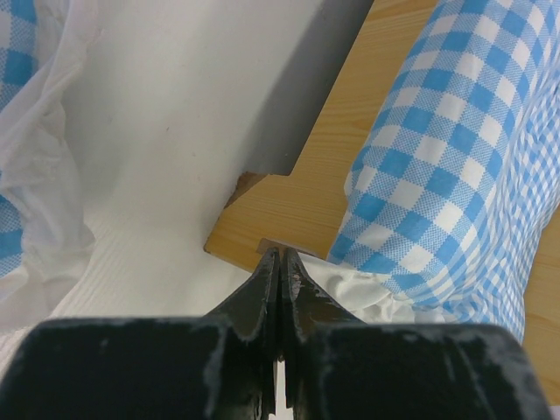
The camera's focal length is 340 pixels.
1. In this picture, how far from the camera is the point at (259,407)? Tell me briefly.
Roughly 2.5 inches.
2. Which is further into the scene, the point at (341,311) or the point at (379,345)? Answer in a sentence.
The point at (341,311) is the farther one.
3. The point at (268,315) vs the point at (378,155), which is nearer the lens? Answer in a sentence.
The point at (268,315) is closer.
4. Estimate the camera's range to the point at (94,206). Answer in a sentence.
It's about 6.8 inches away.
5. Checking: how far is the point at (341,311) from the point at (94,206)? Answer in a sentence.
I'd say 5.8 inches.
6. distance from the point at (378,155) to the point at (268,315)? Answer in a sentence.
They're about 3.9 inches apart.
7. So how far away from us is the point at (368,266) in this picture? Answer in a sentence.
It's roughly 5.8 inches from the lens.
